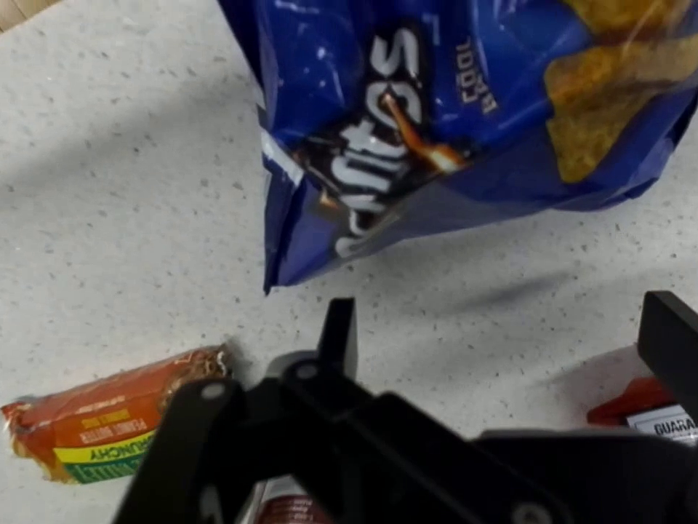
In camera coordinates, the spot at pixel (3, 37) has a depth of 18.2 centimetres.
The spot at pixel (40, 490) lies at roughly 30.2 centimetres from the camera.
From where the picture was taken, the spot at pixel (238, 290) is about 22.0 centimetres away.
